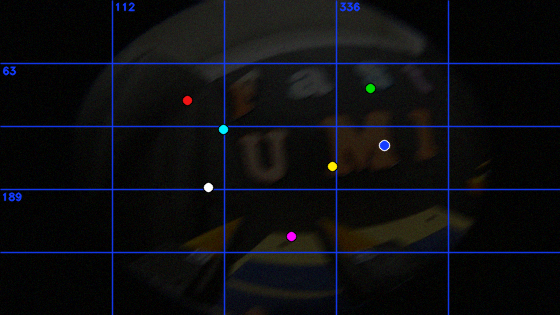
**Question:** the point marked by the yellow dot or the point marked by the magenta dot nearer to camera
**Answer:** point marked by the yellow dot

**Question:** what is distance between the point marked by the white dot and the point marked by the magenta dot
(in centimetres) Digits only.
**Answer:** 77.4

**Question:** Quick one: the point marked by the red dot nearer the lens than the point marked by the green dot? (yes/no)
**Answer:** no

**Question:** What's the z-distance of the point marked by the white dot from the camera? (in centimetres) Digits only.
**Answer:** 101.0

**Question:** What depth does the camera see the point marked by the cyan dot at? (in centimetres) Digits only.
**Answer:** 100.6

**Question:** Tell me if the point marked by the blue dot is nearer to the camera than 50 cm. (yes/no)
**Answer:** no

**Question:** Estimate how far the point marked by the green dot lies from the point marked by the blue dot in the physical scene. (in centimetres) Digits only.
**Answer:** 44.6

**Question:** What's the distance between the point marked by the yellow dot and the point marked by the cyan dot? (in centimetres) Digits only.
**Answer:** 83.9

